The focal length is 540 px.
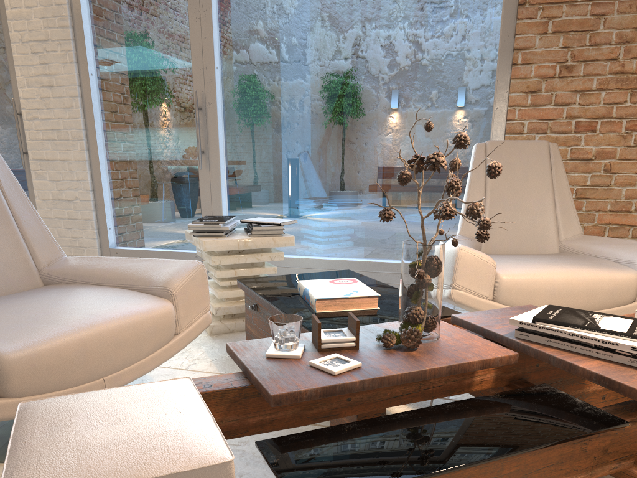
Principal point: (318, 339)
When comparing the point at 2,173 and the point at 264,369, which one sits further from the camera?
the point at 2,173

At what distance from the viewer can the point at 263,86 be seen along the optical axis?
12.0 ft

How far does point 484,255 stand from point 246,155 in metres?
2.16

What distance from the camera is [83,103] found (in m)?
4.01

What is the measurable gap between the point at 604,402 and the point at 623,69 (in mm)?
2136

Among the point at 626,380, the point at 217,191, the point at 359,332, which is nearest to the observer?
the point at 626,380

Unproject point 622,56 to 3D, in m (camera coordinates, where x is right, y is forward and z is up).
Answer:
(1.66, 2.96, 1.55)

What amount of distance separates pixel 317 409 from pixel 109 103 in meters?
3.58

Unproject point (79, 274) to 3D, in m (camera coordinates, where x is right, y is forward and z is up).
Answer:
(-0.91, 2.07, 0.25)

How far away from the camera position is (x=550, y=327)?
148cm

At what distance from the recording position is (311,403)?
4.62 feet

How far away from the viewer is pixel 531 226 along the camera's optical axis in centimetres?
292

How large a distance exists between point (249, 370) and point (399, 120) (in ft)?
8.84

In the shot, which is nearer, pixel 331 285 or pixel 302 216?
pixel 331 285

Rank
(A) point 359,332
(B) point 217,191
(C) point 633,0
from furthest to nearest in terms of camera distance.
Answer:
1. (B) point 217,191
2. (C) point 633,0
3. (A) point 359,332

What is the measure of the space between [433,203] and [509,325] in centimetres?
205

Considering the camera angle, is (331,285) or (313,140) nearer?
(331,285)

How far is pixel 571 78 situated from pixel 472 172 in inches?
32.7

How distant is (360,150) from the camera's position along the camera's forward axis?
3603 mm

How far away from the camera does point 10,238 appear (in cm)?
203

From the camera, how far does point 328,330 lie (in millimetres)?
1534

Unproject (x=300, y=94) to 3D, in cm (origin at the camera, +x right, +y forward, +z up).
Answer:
(-12, 361, 163)

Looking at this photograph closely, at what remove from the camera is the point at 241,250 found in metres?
2.92
